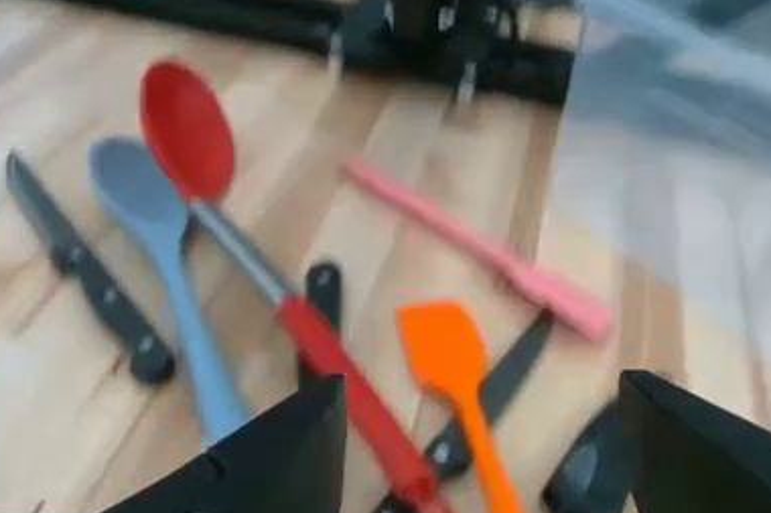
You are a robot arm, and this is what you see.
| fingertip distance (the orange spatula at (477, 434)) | 19.5 centimeters. |
